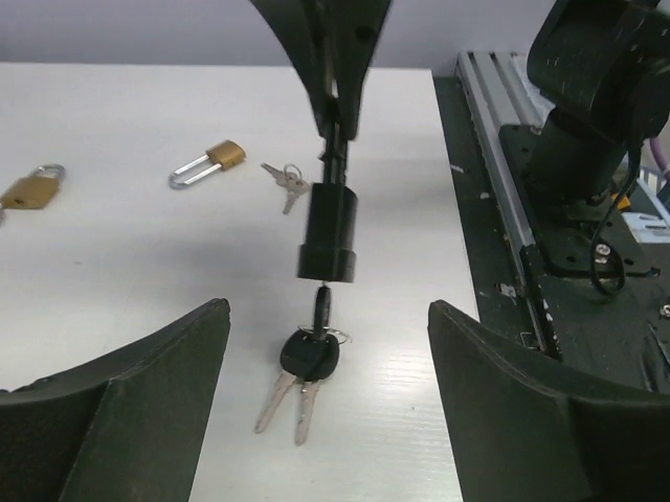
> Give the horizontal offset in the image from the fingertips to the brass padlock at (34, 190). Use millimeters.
Roughly 261 mm to the left for the brass padlock at (34, 190).
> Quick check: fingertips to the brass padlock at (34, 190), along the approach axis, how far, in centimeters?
About 18.8 cm.
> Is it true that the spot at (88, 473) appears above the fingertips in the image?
No.
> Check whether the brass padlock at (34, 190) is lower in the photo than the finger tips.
No.
